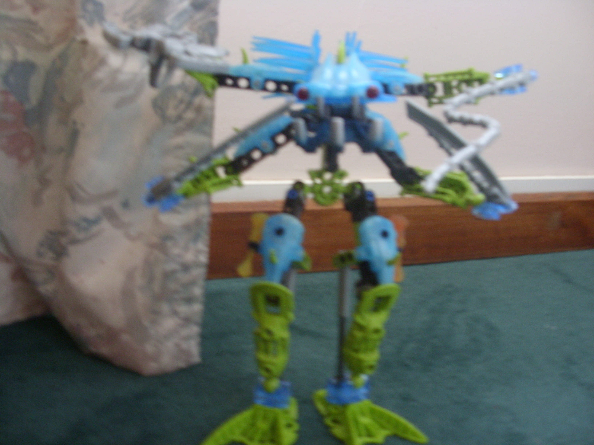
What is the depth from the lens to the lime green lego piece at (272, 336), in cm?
37.7
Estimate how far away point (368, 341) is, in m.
0.37
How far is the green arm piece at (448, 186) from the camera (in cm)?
36.6
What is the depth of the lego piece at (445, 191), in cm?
36.6
